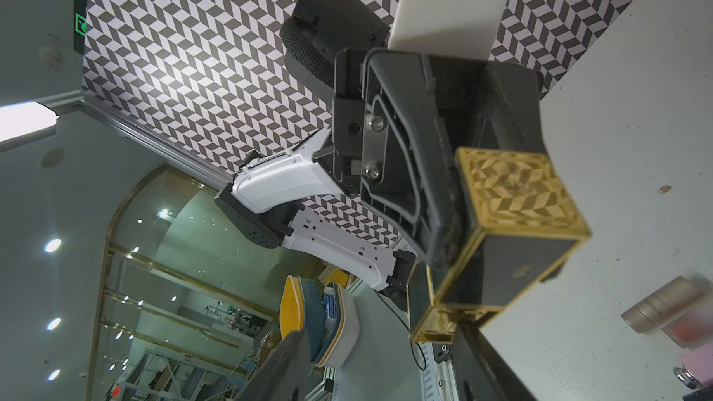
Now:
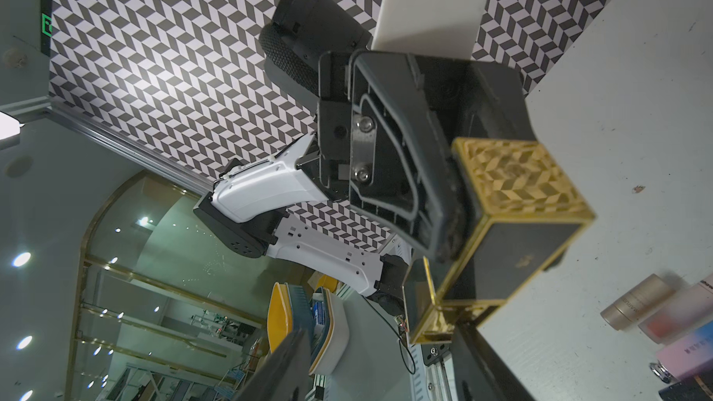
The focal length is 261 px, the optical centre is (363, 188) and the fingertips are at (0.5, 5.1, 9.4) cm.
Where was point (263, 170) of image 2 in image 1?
[282, 162]
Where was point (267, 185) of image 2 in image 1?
[285, 177]
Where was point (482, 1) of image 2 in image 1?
out of view
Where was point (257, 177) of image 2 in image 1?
[275, 169]
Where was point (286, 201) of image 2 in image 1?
[302, 193]
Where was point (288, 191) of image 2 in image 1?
[304, 184]
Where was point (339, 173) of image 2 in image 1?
[352, 168]
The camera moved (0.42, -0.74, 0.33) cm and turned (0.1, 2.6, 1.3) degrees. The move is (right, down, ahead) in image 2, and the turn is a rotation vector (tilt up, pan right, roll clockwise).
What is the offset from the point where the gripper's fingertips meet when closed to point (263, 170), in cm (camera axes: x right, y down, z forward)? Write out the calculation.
Match in image 1: (282, 162)
Lens distortion: small
Without the rotation = (282, 162) rotated by (-0.1, -2.6, -1.3) degrees = (268, 164)
Parallax in y = 164 - 170 = -6 px, too small to triangulate
Depth by eye ≈ 31.0 cm
Right of the camera = (x - centre x) × depth / focal length = (263 - 363) × 31.0 / 261 = -11.9 cm
Down from the camera = (y - centre y) × depth / focal length = (170 - 188) × 31.0 / 261 = -2.1 cm
From the fingertips = (right, down, depth) - fingertips = (-11.9, -2.1, 31.0) - (0.5, 5.1, 9.4) = (-12.4, -7.2, 21.6) cm
Is that point where the fingertips would close? no
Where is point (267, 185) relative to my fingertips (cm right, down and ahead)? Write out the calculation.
Match in image 1: (285, 177)
Lens distortion: small
Without the rotation = (285, 177) rotated by (-0.1, -2.6, -1.3) degrees = (272, 179)
Parallax in y = 179 - 185 = -6 px, too small to triangulate
Depth by eye ≈ 31.4 cm
Right of the camera = (x - centre x) × depth / focal length = (267 - 363) × 31.4 / 261 = -11.5 cm
Down from the camera = (y - centre y) × depth / focal length = (185 - 188) × 31.4 / 261 = -0.4 cm
From the fingertips = (right, down, depth) - fingertips = (-11.5, -0.4, 31.4) - (0.5, 5.1, 9.4) = (-12.0, -5.5, 22.0) cm
Is that point where the fingertips would close? no
